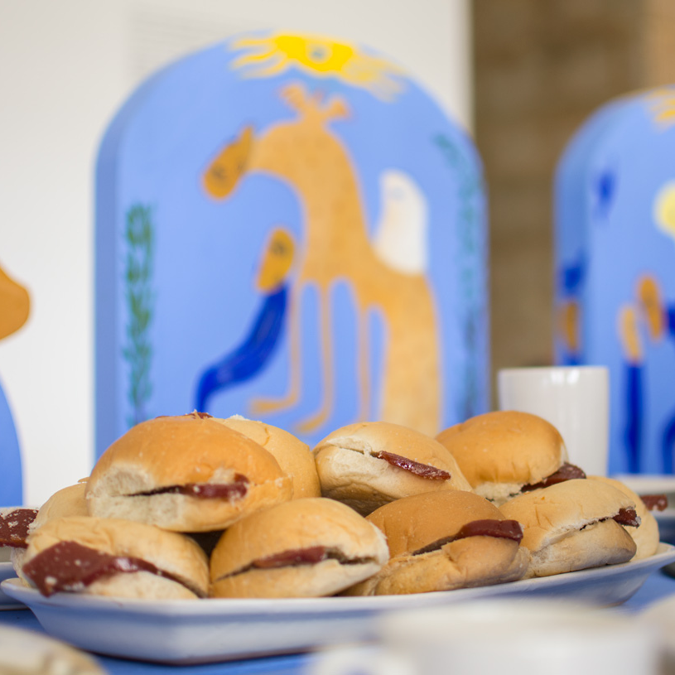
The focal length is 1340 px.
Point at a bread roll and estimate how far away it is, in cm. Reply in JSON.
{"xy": [184, 476], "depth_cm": 58.3}
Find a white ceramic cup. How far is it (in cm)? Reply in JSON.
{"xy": [565, 407], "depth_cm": 87.1}
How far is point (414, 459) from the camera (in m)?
0.653
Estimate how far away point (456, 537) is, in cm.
60.3
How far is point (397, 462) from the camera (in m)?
0.646
